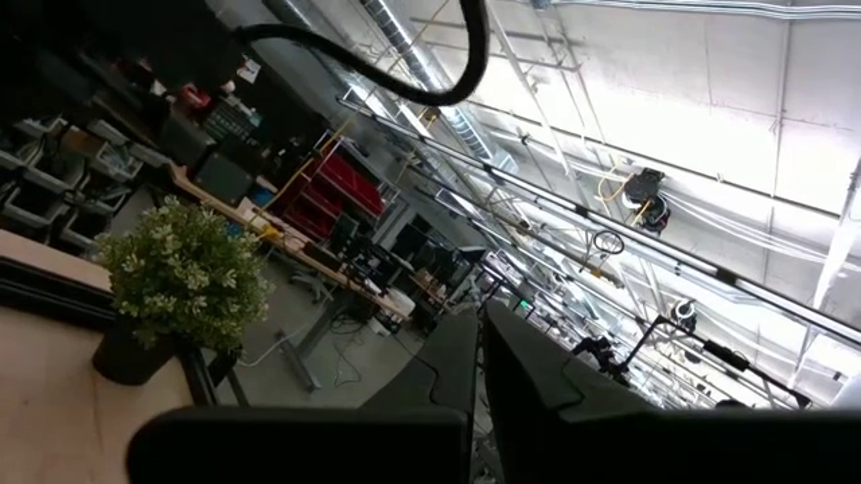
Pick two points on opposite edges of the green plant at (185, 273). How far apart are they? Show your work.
Physical span ≈ 16.6 cm
Endpoints: (162, 207), (212, 348)
Span in the image = √((212 − 162)² + (348 − 207)²) = 150 px
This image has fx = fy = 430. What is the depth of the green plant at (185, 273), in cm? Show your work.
Distance from the camera = focal length × physical span / span in the image = 430 × 16.6 / 150 = 47.6 cm
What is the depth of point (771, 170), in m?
2.92
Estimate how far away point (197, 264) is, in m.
0.46
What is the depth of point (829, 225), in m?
3.00
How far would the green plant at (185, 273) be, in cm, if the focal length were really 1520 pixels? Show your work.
Distance from the camera = focal length × physical span / span in the image = 1520 × 16.6 / 150 = 168.2 cm
